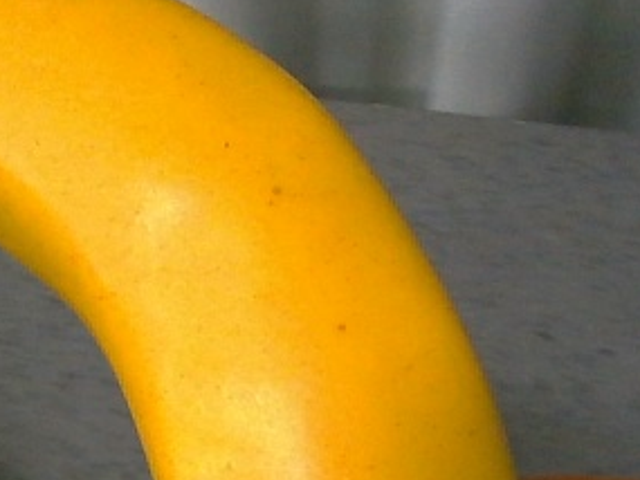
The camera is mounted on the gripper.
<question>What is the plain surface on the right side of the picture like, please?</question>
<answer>It is a flat grey surface with faint darker flecks.</answer>
<question>Compute the depth of the point at (432, 434) in camera coordinates. (Unit: centimeters) Format: JSON</question>
<answer>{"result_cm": 7.5}</answer>
<question>Range to the point at (286, 449), in centimeters? Format: JSON</question>
<answer>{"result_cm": 7.2}</answer>
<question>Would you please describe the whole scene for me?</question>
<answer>A curved, smooth yellow-orange object that looks like a banana fills much of the view, running from the upper left to the bottom, with a few small brown specks on it. Behind it is a grey, lightly flecked surface, with something pale and silvery grey along the top right. A thin strip of reddish orange shows at the bottom right corner.</answer>
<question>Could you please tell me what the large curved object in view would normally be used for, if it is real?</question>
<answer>Eating, as a fruit.</answer>
<question>If you measured straight from the point at (492, 128) to the point at (286, 449) with a ruler, what would you get, in centimeters? Format: JSON</question>
<answer>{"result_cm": 33.3}</answer>
